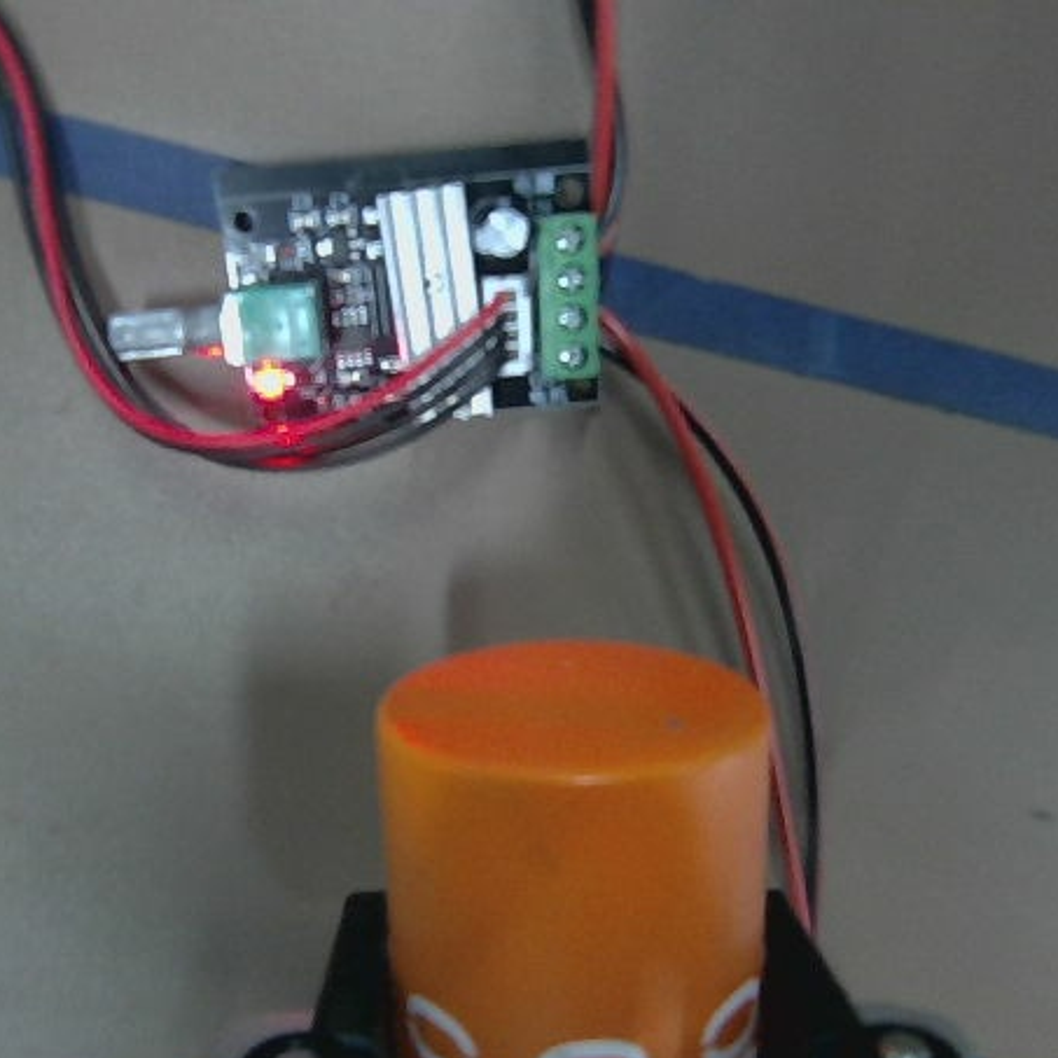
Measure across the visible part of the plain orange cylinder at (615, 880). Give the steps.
Physical size ≈ 4.5 cm
Endpoints: (388, 880), (764, 880)
Apparent size = 764 - 388 = 376 px
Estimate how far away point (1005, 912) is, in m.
0.20
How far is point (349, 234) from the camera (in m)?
0.17
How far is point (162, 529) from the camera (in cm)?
17.7
